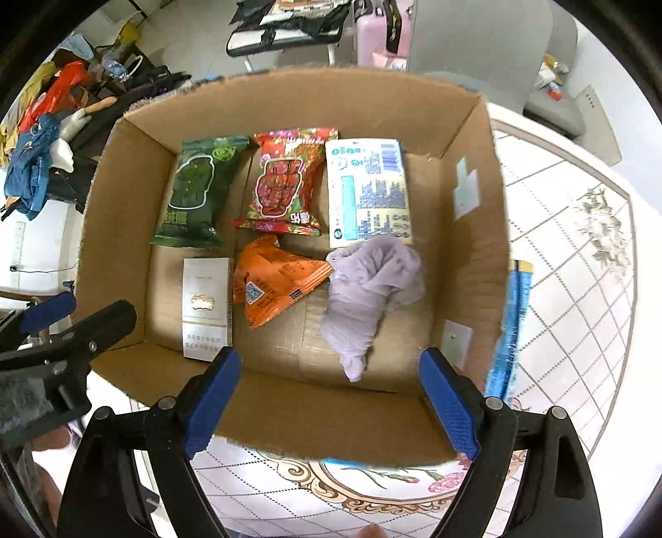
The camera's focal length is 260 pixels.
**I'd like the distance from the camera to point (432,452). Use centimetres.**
12.3 centimetres

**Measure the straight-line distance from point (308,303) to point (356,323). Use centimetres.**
6.6 centimetres

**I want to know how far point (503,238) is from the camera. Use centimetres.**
12.2 centimetres

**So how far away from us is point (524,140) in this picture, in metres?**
0.217 metres

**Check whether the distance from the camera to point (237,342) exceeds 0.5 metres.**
no

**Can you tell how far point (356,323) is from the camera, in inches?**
7.2 inches

